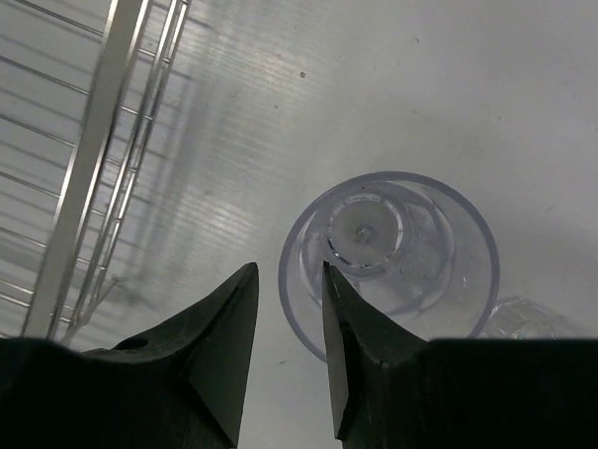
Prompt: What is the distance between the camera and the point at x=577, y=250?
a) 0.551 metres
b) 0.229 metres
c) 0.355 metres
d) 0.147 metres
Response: b

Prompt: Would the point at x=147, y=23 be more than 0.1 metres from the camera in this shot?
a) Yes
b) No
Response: a

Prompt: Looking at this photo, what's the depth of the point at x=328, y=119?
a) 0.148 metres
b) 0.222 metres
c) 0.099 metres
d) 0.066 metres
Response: b

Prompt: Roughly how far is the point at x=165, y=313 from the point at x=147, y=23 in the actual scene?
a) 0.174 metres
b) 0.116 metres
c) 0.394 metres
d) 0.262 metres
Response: a

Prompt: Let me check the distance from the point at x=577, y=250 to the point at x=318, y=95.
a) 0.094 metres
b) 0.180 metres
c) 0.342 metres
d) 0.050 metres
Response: b

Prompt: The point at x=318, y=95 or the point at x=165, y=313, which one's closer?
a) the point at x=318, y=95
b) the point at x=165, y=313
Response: a

